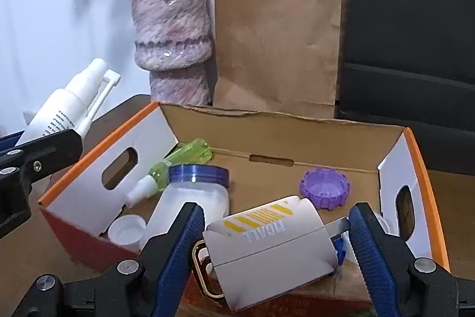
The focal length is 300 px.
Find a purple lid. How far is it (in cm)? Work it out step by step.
Position in the image: (324, 181)
Opposite edges: (303, 177), (347, 199)
Apparent size = √((347 - 303)² + (199 - 177)²) = 49 px
Physical size ≈ 5.3 cm
Distance = focal length · physical size / apparent size = 300 · 5.3 / 49 = 32.4 cm
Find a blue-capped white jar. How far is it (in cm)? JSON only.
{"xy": [193, 193], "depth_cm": 26.3}
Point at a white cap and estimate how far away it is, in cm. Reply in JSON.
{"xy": [128, 229], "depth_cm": 25.3}
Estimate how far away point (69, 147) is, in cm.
12.8
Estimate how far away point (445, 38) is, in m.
0.299
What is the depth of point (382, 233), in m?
0.089
